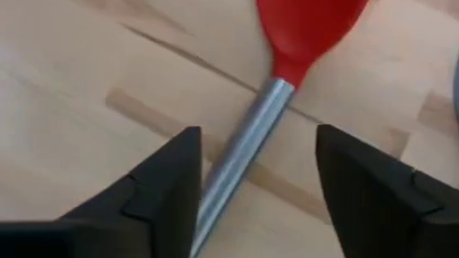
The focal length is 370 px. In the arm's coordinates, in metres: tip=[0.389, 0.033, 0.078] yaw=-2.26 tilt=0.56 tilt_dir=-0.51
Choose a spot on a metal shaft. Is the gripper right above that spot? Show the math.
Metal shaft: pixel (264, 113)
Going straight down, the gripper lands at: (268, 148)
Gap right in the picture: about -0.003 m
Gap up in the picture: about 0.017 m
Picture right, in the arm's axes = (cos(yaw), sin(yaw)) = (cos(-2.26), sin(-2.26)) = (-0.636, -0.772)
Picture up, in the arm's axes = (-sin(yaw), cos(yaw)) = (0.772, -0.636)
Move = gap right * picture right + gap up * picture up = -0.003 * (-0.636, -0.772) + 0.017 * (0.772, -0.636) = (0.015, -0.008) m
New position = tip + move = (0.389, 0.033) + (0.015, -0.008) = (0.404, 0.025) m
Distance to move = sqrt(0.015^2 + (-0.008)^2) = 0.017 m
Lined up (within 0.02 m)? 0.017 < 0.02, so yes
